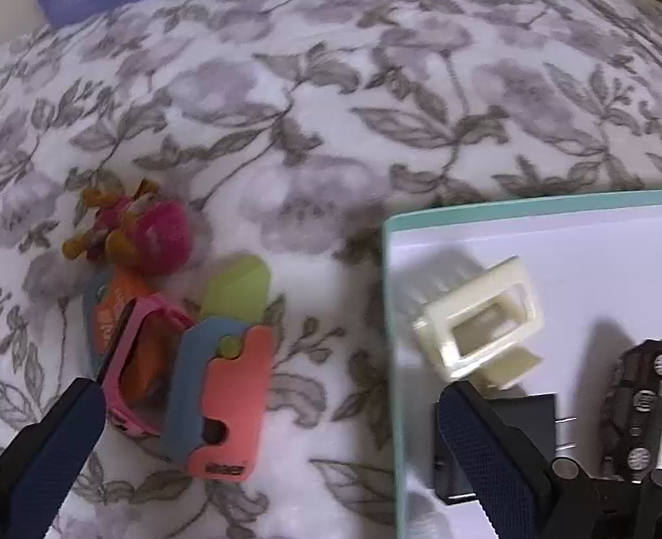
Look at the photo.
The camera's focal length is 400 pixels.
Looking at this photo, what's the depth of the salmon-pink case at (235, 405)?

about 0.158 m

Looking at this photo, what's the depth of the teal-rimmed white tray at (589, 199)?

about 0.172 m

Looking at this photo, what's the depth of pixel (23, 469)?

about 0.056 m

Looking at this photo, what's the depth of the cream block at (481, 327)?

about 0.179 m

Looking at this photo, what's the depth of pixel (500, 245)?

about 0.193 m

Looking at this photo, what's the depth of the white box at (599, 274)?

about 0.185 m

